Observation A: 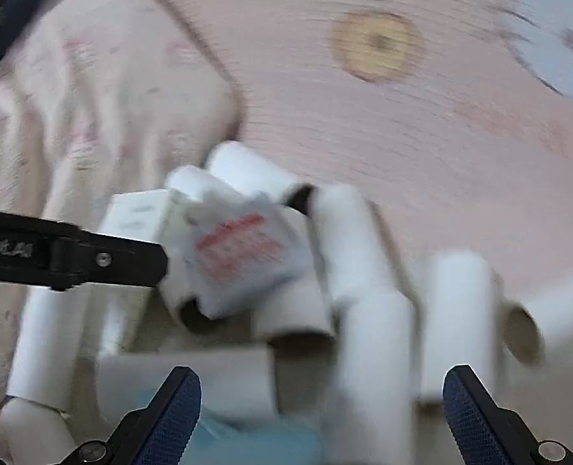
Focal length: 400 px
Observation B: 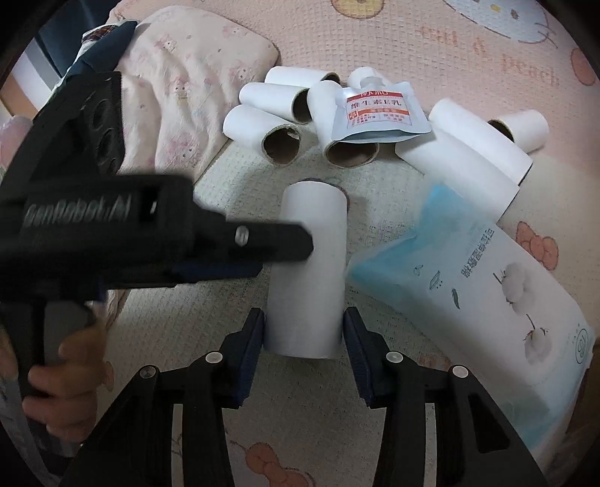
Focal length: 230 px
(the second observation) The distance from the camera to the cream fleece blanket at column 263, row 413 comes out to 11.7 centimeters.
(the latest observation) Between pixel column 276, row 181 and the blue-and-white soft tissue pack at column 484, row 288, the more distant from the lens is pixel column 276, row 181.
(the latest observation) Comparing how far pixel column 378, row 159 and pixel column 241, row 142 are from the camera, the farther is pixel column 241, row 142.
